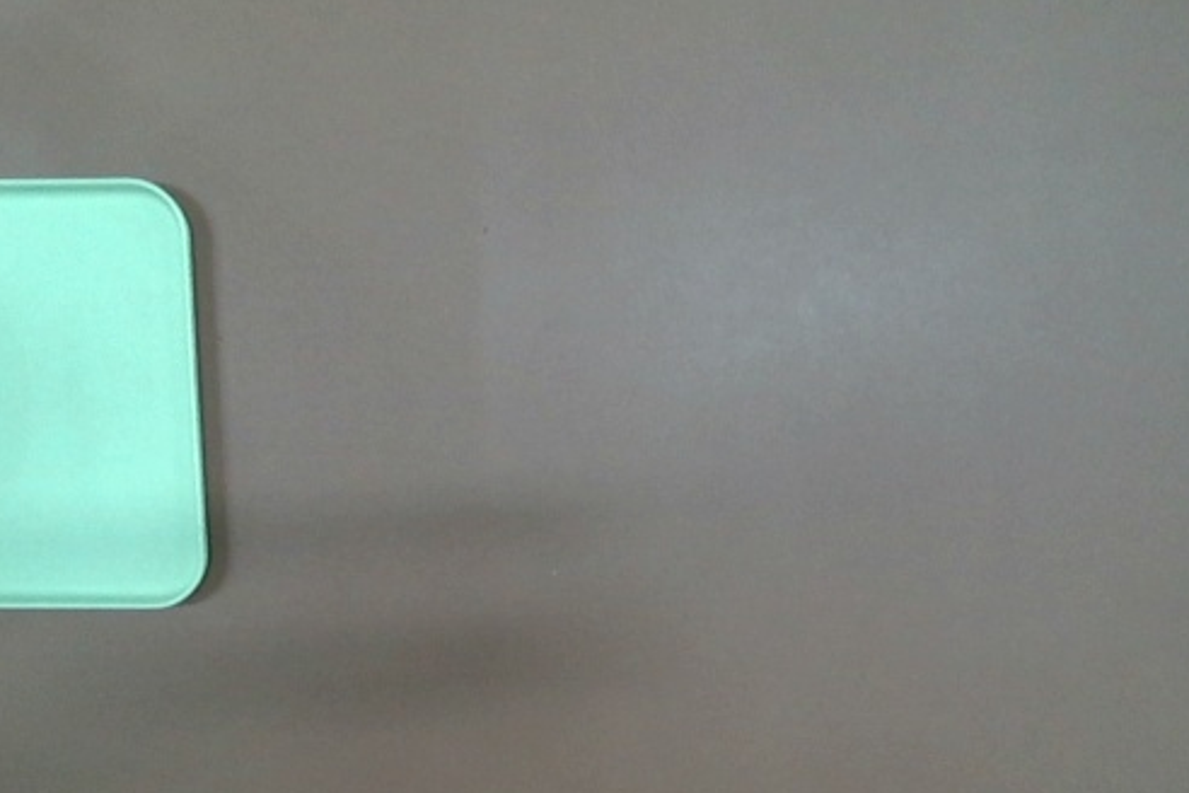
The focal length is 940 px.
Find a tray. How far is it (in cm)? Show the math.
Position in the image: (32, 298)
Endpoints: (16, 182), (16, 605)
Apparent size = 605 − 182 = 423 px
Actual size ≈ 26.7 cm
Depth = focal length × actual size / apparent size = 940 × 26.7 / 423 = 59.3 cm
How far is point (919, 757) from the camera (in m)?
0.605
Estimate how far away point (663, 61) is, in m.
0.553
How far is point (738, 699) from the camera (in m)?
0.603
